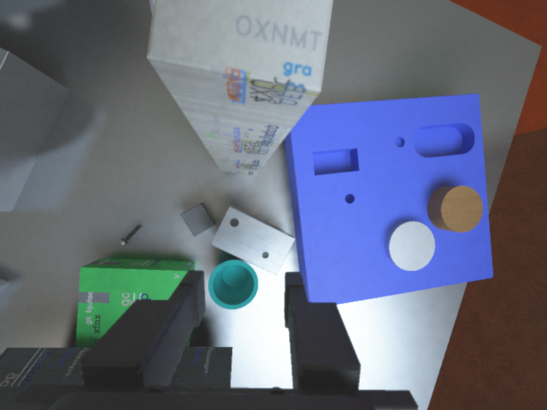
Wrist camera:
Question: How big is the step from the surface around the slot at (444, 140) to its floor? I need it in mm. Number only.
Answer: 15

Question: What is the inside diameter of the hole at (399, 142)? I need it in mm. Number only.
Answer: 11

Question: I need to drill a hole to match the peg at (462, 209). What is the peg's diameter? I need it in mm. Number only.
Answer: 45

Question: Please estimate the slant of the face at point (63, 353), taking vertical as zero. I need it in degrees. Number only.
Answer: 25

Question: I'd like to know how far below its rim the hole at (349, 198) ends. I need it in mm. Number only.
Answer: 11

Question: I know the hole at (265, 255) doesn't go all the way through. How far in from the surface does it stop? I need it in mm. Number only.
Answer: 6

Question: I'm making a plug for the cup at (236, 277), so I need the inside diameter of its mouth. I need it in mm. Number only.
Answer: 37

